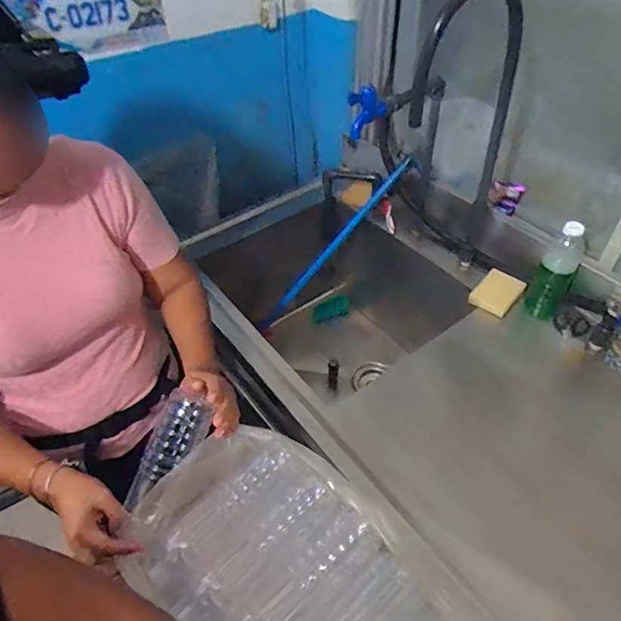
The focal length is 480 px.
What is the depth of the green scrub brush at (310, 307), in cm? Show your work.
Edge pixels: (264, 336), (346, 283)
Physical size across the line of sight ≈ 30.1 cm
Apparent size = √((346 − 264)² + (336 − 283)²) = 98 px
Distance from the camera = focal length × physical size ÷ apparent size = 480 × 30.1 ÷ 98 = 147.4 cm
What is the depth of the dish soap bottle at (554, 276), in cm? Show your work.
Edge pixels: (579, 222), (534, 317)
Physical size across the line of sight ≈ 19.7 cm
Apparent size = √((579 − 534)² + (317 − 222)²) = 105 px
Distance from the camera = focal length × physical size ÷ apparent size = 480 × 19.7 ÷ 105 = 90.1 cm
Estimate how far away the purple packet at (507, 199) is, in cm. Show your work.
Edge pixels: (520, 184), (504, 214)
Physical size across the line of sight ≈ 8.1 cm
Apparent size = √((520 − 504)² + (214 − 184)²) = 34 px
Distance from the camera = focal length × physical size ÷ apparent size = 480 × 8.1 ÷ 34 = 114.4 cm
